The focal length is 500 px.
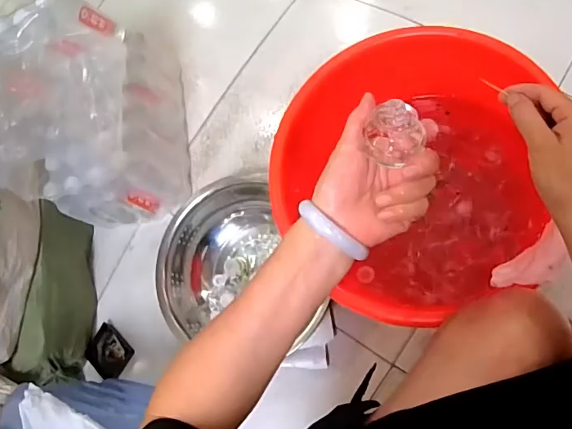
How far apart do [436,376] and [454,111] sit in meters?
0.406

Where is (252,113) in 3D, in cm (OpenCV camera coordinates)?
(-7.0, -20.3, 99.3)

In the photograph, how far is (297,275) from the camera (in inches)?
14.69

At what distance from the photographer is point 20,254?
2.775 feet

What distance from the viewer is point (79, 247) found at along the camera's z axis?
1005 mm

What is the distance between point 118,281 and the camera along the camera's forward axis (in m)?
1.004

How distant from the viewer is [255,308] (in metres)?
0.373

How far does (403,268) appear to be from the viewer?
704 millimetres

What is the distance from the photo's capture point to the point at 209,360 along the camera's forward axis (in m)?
0.370

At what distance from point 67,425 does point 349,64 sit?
1.954 ft

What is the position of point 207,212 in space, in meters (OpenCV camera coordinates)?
(-0.139, -0.004, 0.884)

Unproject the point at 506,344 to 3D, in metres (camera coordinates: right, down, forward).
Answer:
(0.180, 0.105, 0.373)

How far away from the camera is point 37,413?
62.4 centimetres

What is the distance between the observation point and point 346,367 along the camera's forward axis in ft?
2.649
